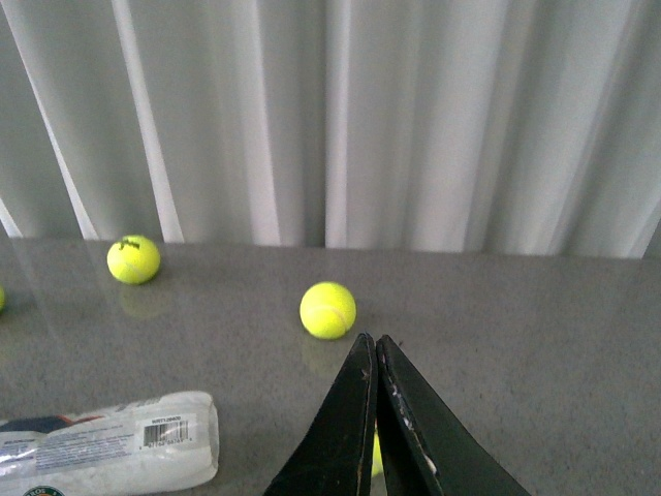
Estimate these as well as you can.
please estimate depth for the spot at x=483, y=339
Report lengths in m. 0.514
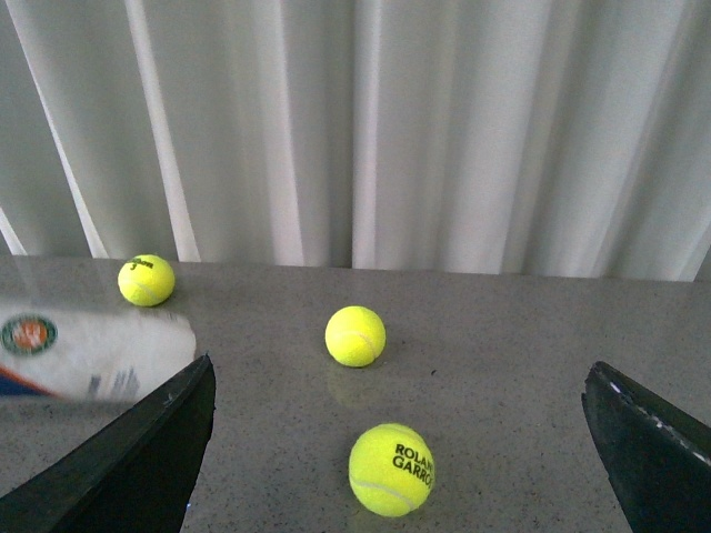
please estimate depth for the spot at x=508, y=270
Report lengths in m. 0.731
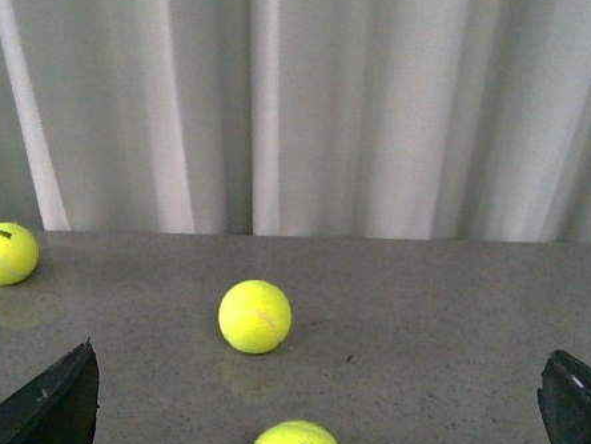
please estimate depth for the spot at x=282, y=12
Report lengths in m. 0.556
